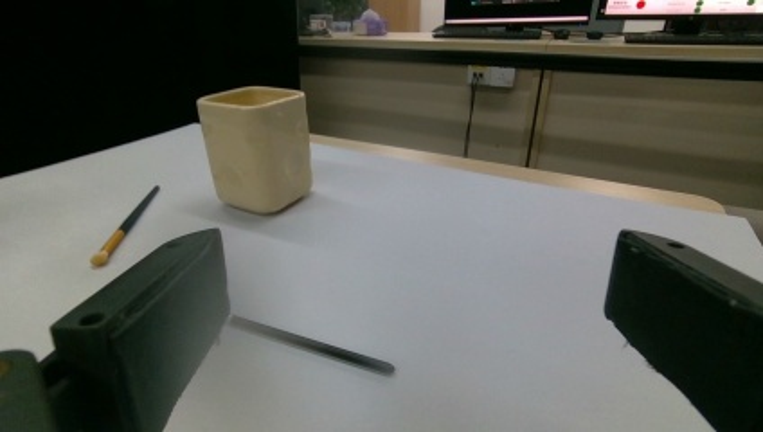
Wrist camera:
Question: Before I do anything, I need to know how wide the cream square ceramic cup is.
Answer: 9.7 centimeters

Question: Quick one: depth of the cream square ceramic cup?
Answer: 34.1 centimeters

